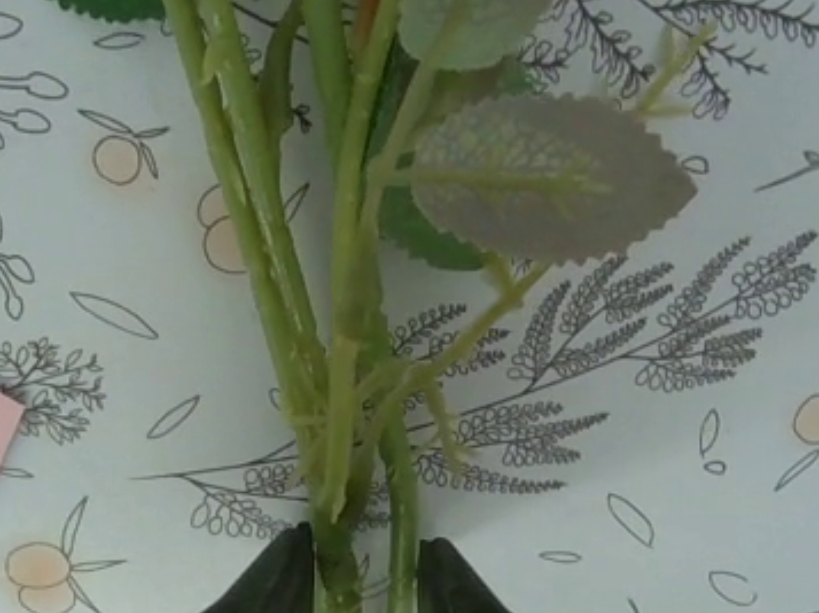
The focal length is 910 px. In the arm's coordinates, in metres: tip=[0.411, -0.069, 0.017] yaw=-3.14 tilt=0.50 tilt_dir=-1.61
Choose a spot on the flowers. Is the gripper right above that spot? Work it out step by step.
Flowers: pixel (342, 373)
Spot straight below the gripper: (363, 546)
Gap right in the picture ≈ -0.003 m
Gap up in the picture ≈ 0.034 m
Picture right, in the arm's axes = (cos(yaw), sin(yaw)) = (cos(-3.14), sin(-3.14)) = (-1.000, -0.002)
Picture up, in the arm's axes = (-sin(yaw), cos(yaw)) = (0.002, -1.000)
Move = gap right × picture right + gap up × picture up = -0.003 × (-1.000, -0.002) + 0.034 × (0.002, -1.000) = (0.003, -0.034) m
Goal = tip + move = (0.411, -0.069) + (0.003, -0.034) = (0.414, -0.103) m
Length of the move = √(0.003² + (-0.034)²) = 0.034 m
Lined up (within 0.02 m)? 0.034 ≥ 0.02, so no
